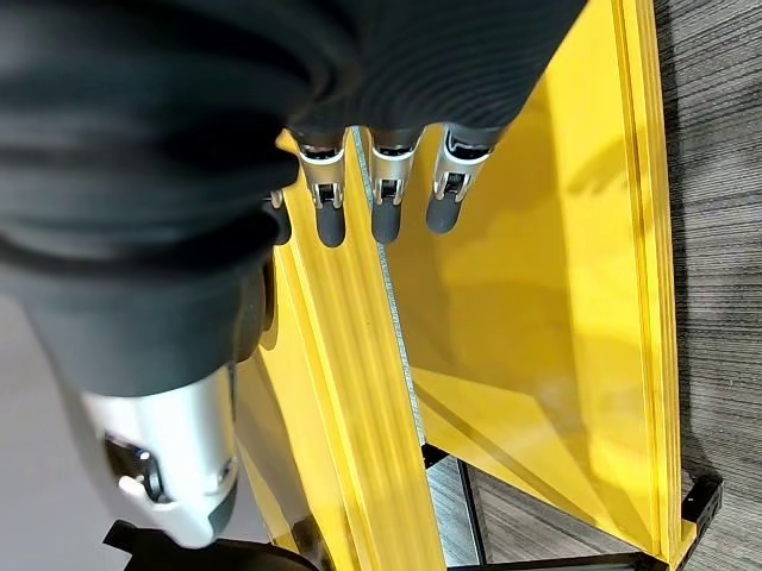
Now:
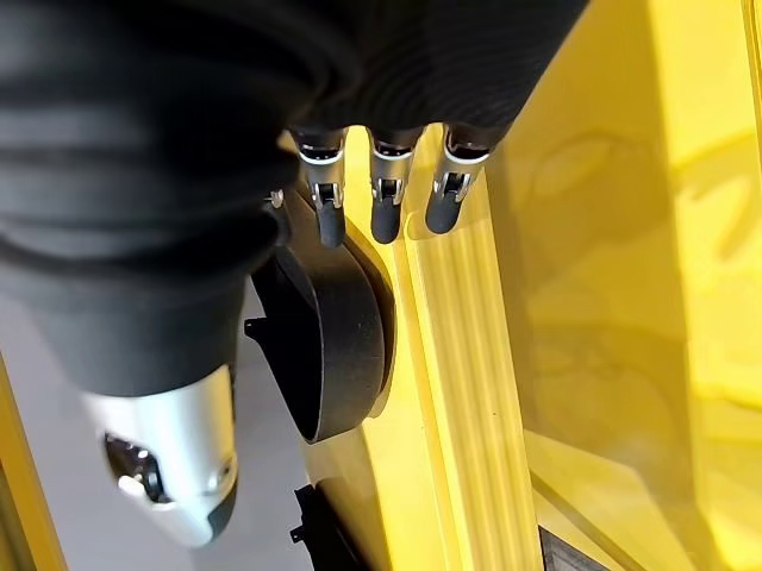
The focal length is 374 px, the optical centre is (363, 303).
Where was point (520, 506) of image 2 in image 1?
[398, 407]
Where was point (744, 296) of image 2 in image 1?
[609, 234]
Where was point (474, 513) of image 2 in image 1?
[353, 414]
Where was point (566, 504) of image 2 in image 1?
[484, 442]
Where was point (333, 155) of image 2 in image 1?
on the gripper
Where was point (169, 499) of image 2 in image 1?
on the gripper
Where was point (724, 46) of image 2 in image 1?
[587, 3]
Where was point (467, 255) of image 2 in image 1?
hidden
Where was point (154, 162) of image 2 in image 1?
on the gripper
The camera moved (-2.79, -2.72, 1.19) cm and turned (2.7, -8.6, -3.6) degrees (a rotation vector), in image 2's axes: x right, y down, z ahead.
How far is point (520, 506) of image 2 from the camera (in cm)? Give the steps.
Same point in image 1: (398, 407)
Lens distortion: small
Corrected for the turn = (398, 407) rotated by (-2.7, 8.6, 3.6) degrees = (449, 433)
Parallax in y = 433 − 506 = -73 px
Pixels from centre = 433 − 303 = 130 px
Depth = (focal length × move down − pixels from centre × move ahead) / parallax = (374 × (-2.72) − 130 × 1.19) / (-73) = (-1017.28 − 154.7) / (-73) = -1171.98 / (-73) = 16.1 cm
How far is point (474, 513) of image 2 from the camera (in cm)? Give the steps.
Same point in image 1: (353, 414)
Lens distortion: small
Corrected for the turn = (353, 414) rotated by (-2.7, 8.6, 3.6) degrees = (402, 435)
Parallax in y = 435 − 513 = -78 px
Pixels from centre = 435 − 303 = 132 px
Depth = (focal length × move down − pixels from centre × move ahead) / parallax = (374 × (-2.72) − 132 × 1.19) / (-78) = (-1017.28 − 157.08) / (-78) = -1174.36 / (-78) = 15.1 cm
